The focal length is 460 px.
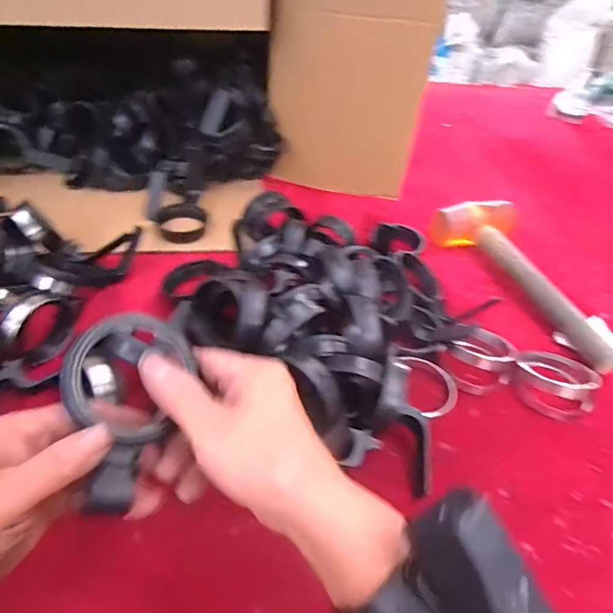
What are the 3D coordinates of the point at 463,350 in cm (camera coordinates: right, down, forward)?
(16.2, 4.7, 49.2)

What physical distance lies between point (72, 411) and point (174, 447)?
0.190 feet

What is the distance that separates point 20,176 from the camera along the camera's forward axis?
0.681 m

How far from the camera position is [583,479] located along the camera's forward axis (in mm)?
415

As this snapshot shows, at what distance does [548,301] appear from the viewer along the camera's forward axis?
1.833ft

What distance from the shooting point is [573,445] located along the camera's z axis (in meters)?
0.443

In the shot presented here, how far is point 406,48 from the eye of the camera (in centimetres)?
62.1

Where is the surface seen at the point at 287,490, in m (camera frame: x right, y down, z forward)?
(-0.009, 0.082, 0.202)

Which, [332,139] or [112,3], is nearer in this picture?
[332,139]

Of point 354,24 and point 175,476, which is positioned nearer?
point 175,476

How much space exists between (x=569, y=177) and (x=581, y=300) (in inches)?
14.64

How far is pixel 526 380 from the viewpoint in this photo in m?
0.477

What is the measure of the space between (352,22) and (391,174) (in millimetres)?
210

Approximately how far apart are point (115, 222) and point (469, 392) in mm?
518

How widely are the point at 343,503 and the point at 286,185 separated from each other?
59.5 cm

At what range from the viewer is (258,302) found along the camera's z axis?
16.16 inches

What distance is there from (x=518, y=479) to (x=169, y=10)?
4.822 ft

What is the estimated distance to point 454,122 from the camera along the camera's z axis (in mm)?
1096

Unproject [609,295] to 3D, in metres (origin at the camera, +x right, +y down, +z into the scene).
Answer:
(0.385, -0.014, 0.617)

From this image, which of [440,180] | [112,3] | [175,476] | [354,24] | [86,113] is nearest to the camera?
[175,476]

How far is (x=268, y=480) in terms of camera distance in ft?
0.661

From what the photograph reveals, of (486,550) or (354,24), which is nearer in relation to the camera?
(486,550)

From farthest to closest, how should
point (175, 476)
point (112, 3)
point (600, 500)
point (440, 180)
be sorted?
point (112, 3) → point (440, 180) → point (600, 500) → point (175, 476)
